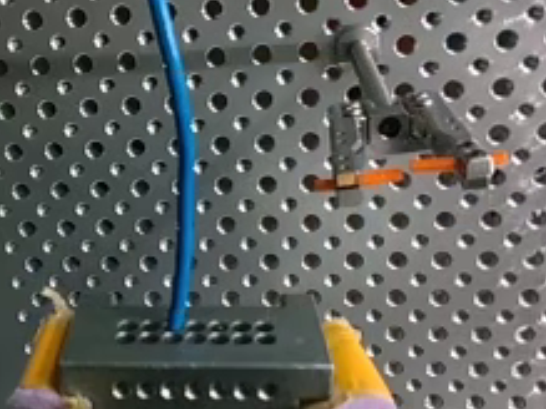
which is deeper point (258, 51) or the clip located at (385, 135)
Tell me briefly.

point (258, 51)

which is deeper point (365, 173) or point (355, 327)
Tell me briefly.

point (355, 327)

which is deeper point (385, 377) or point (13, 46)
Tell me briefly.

point (385, 377)

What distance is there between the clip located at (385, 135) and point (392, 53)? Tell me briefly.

approx 123mm

